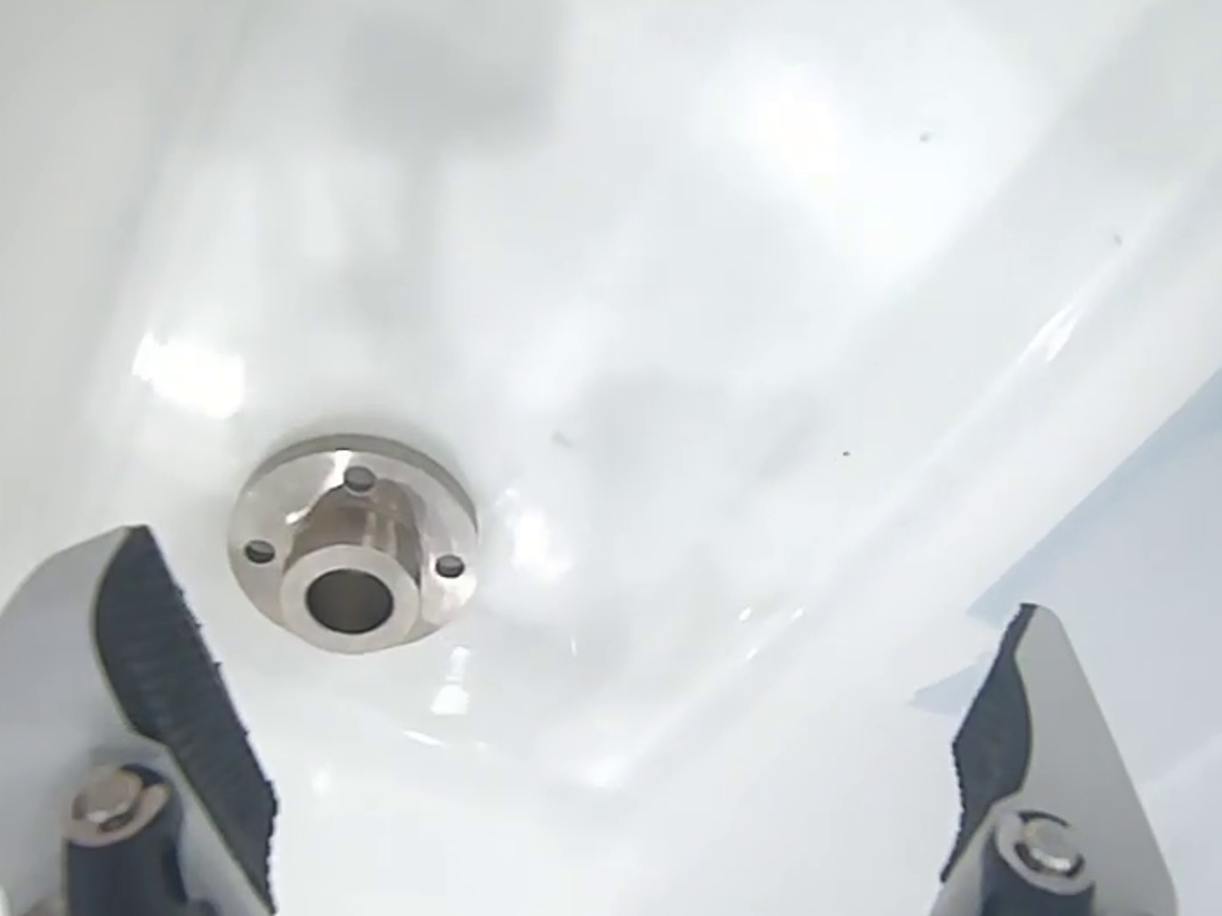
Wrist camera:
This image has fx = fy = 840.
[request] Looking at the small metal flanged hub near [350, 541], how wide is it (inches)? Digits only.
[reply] 2.2
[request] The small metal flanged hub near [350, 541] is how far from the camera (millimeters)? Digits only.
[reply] 170
